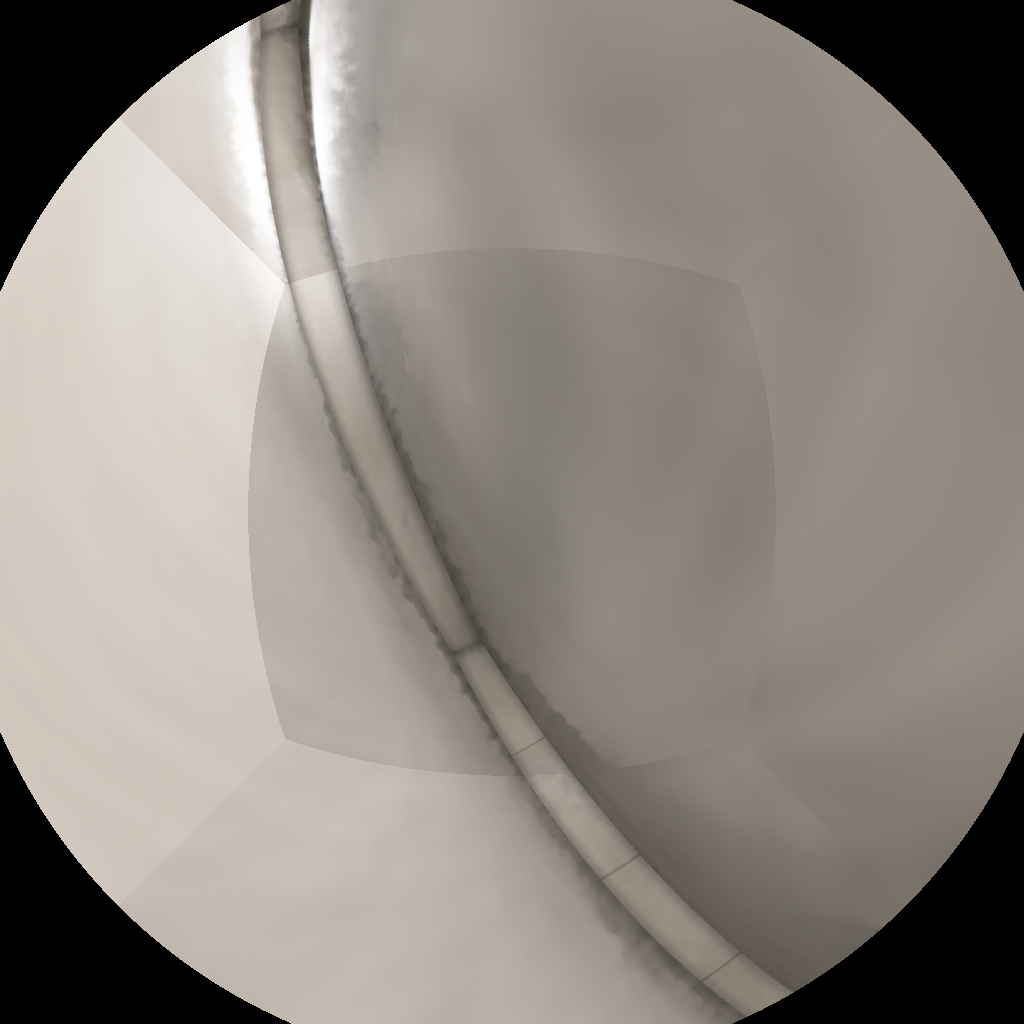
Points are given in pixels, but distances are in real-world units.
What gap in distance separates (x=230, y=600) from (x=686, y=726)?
8.73 inches

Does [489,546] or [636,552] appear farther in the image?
[489,546]

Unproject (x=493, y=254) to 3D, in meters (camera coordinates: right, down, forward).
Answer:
(-0.008, -0.111, 0.115)

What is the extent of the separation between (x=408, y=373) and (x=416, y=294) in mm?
154

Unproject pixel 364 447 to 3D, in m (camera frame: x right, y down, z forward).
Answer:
(-0.464, -0.203, 0.976)

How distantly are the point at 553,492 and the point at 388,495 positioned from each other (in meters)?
1.006

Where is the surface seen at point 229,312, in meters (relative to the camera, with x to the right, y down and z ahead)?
(-0.224, -0.159, 0.165)

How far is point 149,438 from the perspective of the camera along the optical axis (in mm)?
64

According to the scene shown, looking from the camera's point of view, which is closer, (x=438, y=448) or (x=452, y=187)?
(x=452, y=187)

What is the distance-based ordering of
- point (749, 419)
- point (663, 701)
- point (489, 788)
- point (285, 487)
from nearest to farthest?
point (749, 419) → point (663, 701) → point (285, 487) → point (489, 788)

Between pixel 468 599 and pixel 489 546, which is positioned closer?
pixel 489 546

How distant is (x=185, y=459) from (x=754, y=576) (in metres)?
0.202

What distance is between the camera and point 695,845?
7.38 inches

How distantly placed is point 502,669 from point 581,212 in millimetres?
1313

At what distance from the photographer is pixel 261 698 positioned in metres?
0.079

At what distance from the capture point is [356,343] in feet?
2.737

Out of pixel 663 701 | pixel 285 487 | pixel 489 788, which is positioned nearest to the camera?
pixel 663 701

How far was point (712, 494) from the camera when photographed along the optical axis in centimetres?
8.2

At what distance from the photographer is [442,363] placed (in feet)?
0.784

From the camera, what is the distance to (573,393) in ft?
0.391

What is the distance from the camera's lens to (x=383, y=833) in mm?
86

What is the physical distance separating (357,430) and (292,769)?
1021 mm

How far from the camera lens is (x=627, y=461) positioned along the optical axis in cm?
11.0
